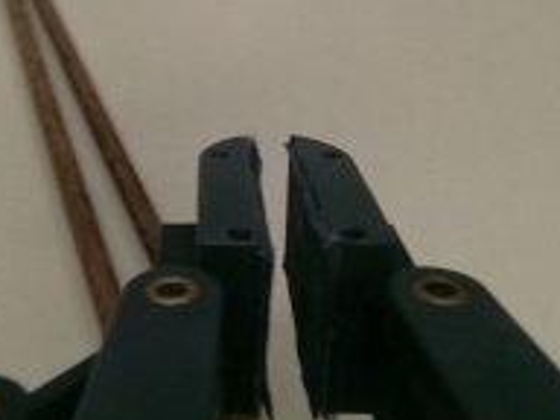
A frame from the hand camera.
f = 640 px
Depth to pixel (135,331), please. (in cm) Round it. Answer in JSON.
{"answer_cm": 6}
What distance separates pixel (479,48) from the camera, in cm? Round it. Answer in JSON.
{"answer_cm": 19}
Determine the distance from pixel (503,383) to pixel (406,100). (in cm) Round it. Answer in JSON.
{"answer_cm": 12}
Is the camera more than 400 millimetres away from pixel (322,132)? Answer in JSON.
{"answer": false}
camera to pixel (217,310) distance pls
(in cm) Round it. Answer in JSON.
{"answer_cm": 7}
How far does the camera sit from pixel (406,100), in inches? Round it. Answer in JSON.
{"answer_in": 7}
